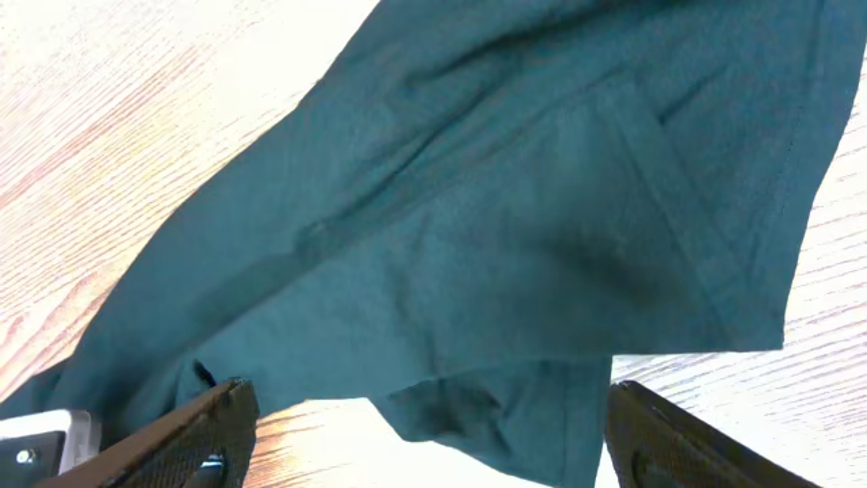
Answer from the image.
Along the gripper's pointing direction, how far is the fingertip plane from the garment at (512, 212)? 6 inches.
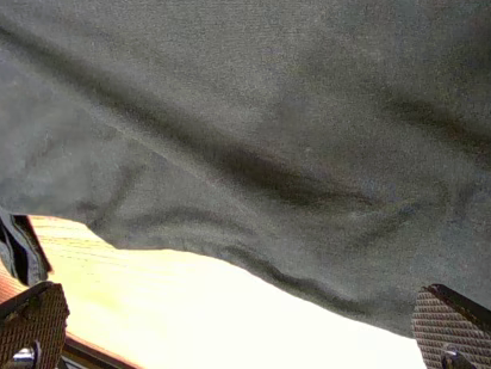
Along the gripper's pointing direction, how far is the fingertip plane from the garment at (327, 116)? 3 inches.
